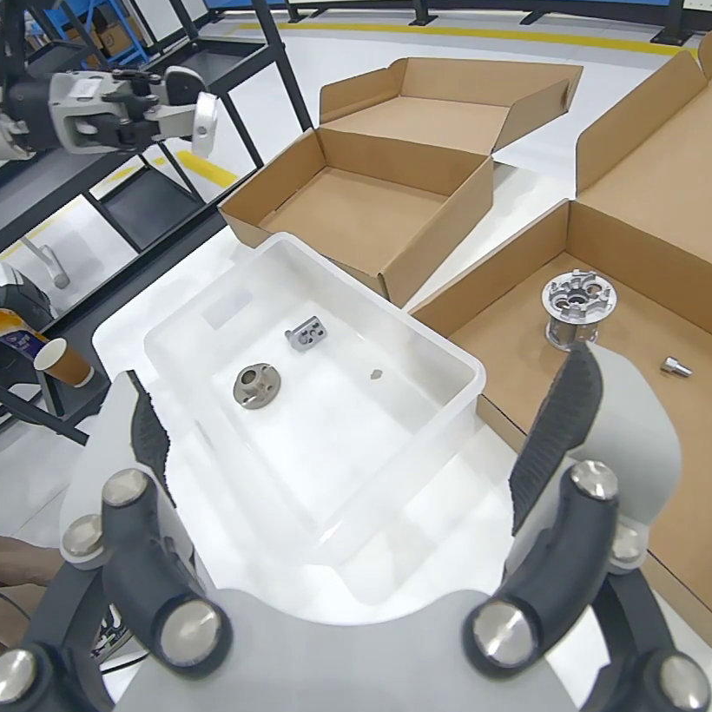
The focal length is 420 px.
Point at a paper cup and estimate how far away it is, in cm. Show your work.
Pixel: (56, 359)
Edges: (43, 347), (83, 386)
Size in the image = √((83 - 43)² + (386 - 347)²) = 56 px
Real size ≈ 11.4 cm
Distance = focal length × real size / size in the image = 420 × 11.4 / 56 = 85.5 cm
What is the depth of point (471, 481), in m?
0.346
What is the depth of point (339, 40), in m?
2.587
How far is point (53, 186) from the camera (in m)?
0.711
